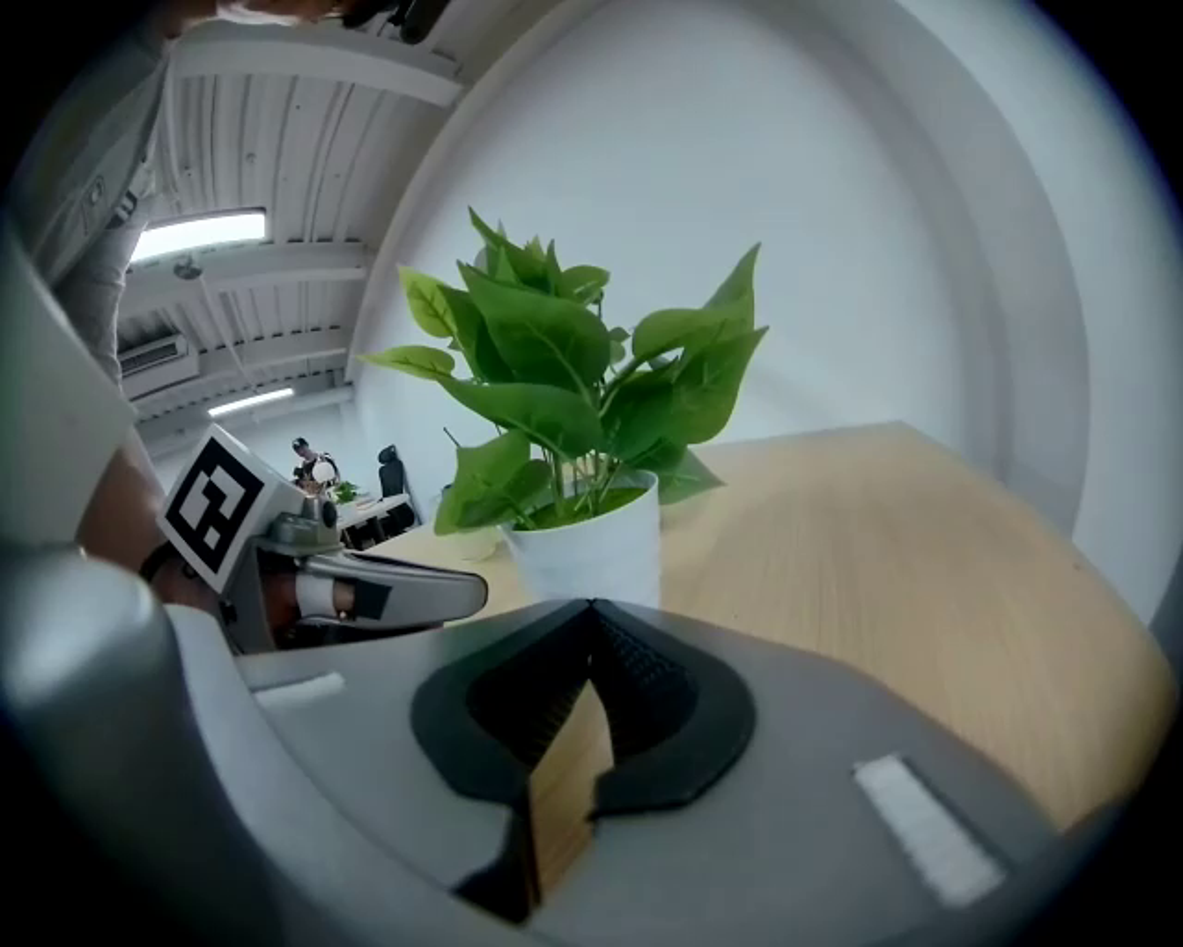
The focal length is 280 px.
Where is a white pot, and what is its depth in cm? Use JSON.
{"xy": [588, 546], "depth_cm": 14.3}
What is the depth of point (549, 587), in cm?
15.4
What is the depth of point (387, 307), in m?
1.840
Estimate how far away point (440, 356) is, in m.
0.165
